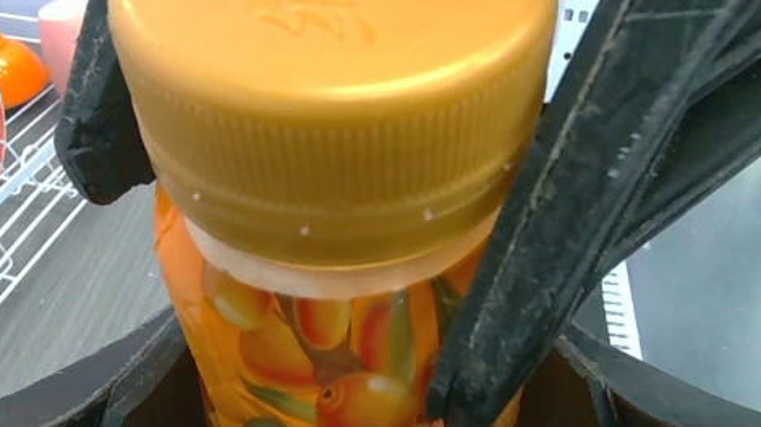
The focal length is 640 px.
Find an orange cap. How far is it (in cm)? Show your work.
Pixel: (332, 21)
Opposite edges: (120, 61), (546, 61)
Apparent size = 546 - 120 = 426 px
True size ≈ 4.0 cm
Depth = focal length * true size / apparent size = 640 * 4.0 / 426 = 6.0 cm
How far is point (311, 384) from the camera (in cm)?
8.6
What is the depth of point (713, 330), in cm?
51.9
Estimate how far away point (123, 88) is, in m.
0.076
